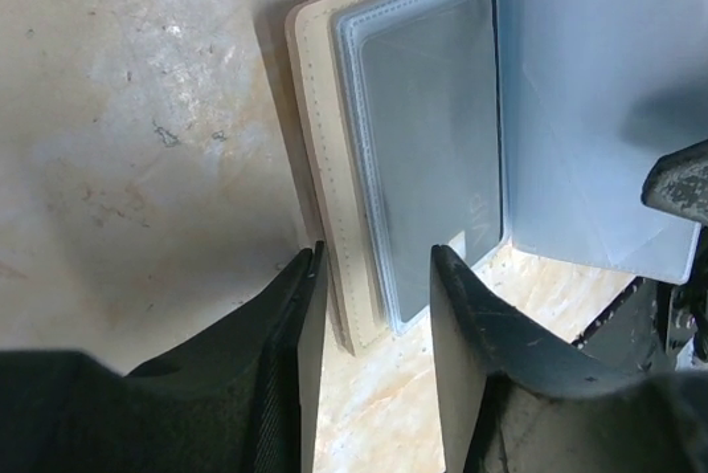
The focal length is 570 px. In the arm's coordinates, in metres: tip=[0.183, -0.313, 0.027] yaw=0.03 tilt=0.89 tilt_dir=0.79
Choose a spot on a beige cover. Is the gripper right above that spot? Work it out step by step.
Beige cover: pixel (338, 191)
Spot straight below the gripper: (355, 249)
Error right in the image ≈ -0.006 m
Error up in the image ≈ 0.018 m
Image right, in the arm's axes = (cos(yaw), sin(yaw)) = (cos(0.03), sin(0.03)) = (1.000, 0.030)
Image up, in the arm's axes = (-sin(yaw), cos(yaw)) = (-0.030, 1.000)
Move = error right * image right + error up * image up = -0.006 * (1.000, 0.030) + 0.018 * (-0.030, 1.000) = (-0.007, 0.018) m
Goal = tip + move = (0.183, -0.313) + (-0.007, 0.018) = (0.176, -0.295) m
Distance to move = sqrt((-0.007)^2 + 0.018^2) = 0.019 m
Lined up (within 0.02 m)? 0.019 < 0.02, so yes
